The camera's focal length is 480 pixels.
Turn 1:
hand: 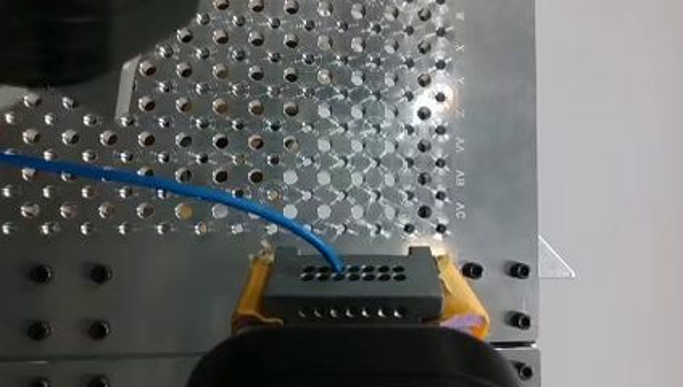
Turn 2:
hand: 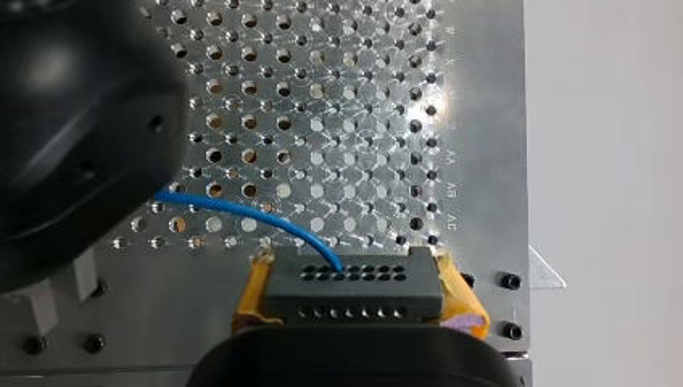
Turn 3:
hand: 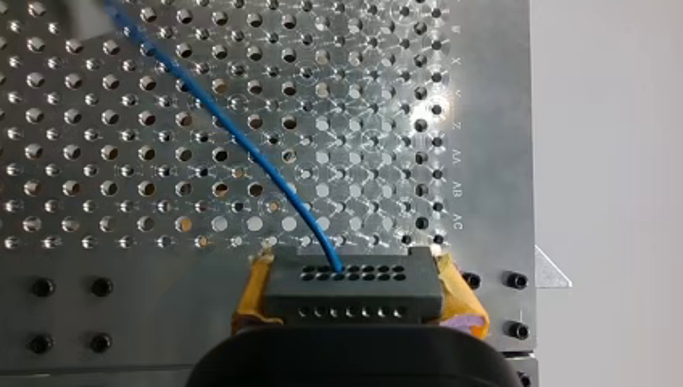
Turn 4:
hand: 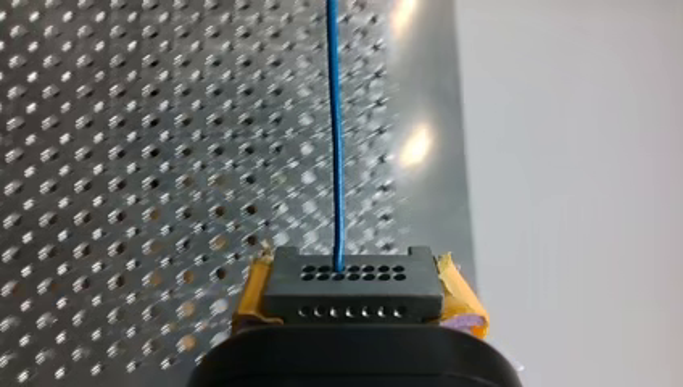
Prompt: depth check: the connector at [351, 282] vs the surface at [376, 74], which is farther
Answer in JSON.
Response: {"answer": "surface at [376, 74]"}

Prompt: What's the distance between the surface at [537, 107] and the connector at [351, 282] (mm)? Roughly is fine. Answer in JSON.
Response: {"answer_mm": 309}

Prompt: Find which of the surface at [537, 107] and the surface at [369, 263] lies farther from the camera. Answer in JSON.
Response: {"answer": "surface at [537, 107]"}

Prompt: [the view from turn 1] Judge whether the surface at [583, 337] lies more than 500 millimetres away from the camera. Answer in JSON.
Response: {"answer": false}

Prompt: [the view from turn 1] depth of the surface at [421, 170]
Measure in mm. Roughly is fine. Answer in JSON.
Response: {"answer_mm": 292}

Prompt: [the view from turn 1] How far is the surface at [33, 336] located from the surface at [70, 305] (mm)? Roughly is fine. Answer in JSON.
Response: {"answer_mm": 24}

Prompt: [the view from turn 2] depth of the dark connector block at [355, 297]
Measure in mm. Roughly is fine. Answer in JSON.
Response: {"answer_mm": 109}

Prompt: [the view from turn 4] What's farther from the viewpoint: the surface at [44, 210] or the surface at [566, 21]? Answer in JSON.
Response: {"answer": "surface at [566, 21]"}

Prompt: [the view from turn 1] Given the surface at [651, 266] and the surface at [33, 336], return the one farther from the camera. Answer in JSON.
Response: {"answer": "surface at [651, 266]"}

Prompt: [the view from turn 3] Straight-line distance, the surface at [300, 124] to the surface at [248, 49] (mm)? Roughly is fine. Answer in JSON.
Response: {"answer_mm": 53}

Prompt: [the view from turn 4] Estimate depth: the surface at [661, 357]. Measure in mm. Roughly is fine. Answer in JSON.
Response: {"answer_mm": 368}

